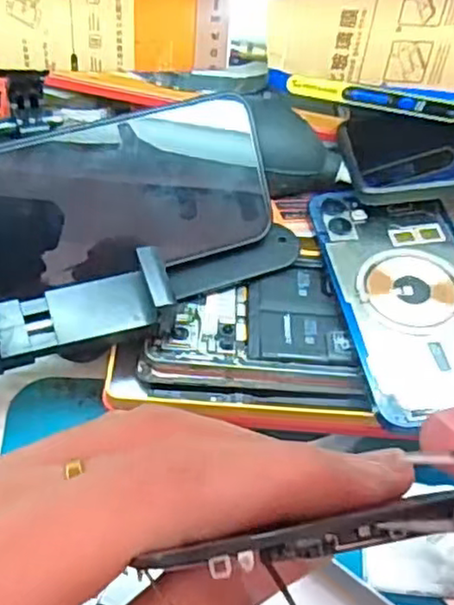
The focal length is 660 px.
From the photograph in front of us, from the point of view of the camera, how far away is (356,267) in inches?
13.11

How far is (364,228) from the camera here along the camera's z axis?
0.352m

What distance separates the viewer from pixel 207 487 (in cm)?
11.4

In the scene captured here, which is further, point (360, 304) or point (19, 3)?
point (360, 304)

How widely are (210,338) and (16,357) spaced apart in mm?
90

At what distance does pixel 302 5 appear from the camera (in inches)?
8.50

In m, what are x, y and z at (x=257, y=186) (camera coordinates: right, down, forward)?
(0.015, -0.057, 0.337)

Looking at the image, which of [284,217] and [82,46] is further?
[284,217]

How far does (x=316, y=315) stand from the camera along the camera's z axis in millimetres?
325

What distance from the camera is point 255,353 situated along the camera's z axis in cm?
30.6

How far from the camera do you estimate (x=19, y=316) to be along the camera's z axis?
29.1cm

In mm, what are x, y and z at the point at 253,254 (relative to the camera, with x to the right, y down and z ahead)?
(13, -24, 344)

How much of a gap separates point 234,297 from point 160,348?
49mm

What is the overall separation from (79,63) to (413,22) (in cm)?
10.6

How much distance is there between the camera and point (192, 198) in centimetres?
32.7

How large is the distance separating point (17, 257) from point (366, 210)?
0.594ft

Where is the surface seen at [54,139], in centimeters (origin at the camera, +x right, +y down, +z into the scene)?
(-7.9, -7.3, 30.4)

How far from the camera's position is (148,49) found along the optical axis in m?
0.221

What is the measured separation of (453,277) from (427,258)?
0.052ft

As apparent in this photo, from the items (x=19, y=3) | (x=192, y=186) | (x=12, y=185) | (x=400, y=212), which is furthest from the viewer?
(x=400, y=212)

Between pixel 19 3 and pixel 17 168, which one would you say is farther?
pixel 17 168

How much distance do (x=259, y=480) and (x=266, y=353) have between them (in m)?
0.188

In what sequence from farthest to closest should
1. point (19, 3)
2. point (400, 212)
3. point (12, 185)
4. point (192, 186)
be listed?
1. point (400, 212)
2. point (192, 186)
3. point (12, 185)
4. point (19, 3)
